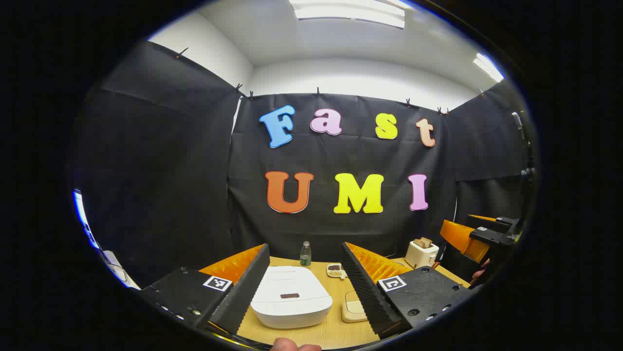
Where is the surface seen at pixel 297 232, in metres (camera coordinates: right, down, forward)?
(-0.089, 0.394, 0.945)

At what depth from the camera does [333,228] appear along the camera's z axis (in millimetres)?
945

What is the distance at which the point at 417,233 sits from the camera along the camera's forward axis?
32.48 inches

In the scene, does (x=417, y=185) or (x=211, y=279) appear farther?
(x=417, y=185)

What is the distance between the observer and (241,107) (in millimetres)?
1004

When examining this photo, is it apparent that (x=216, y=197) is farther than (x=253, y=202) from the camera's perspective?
No

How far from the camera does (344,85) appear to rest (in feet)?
4.217

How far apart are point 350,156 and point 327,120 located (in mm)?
327

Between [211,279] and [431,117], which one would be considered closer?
[211,279]

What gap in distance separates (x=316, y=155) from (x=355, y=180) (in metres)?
0.311

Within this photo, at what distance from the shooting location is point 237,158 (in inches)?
38.27

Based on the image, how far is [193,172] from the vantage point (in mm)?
681

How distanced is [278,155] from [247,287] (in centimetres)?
98.1

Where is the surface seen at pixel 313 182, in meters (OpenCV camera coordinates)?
(0.014, 0.026, 0.985)

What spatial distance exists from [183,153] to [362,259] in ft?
2.978

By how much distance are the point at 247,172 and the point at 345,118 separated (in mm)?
793

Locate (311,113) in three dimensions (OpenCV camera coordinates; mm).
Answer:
(5, -519, 1006)

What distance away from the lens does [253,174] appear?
98.3cm

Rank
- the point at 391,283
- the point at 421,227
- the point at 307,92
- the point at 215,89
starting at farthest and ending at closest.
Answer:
the point at 307,92
the point at 421,227
the point at 215,89
the point at 391,283

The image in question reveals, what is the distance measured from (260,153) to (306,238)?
0.713 metres

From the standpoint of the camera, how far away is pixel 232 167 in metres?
0.959

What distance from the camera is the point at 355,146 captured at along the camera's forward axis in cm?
98.0

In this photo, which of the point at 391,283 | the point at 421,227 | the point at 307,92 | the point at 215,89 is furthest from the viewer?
the point at 307,92
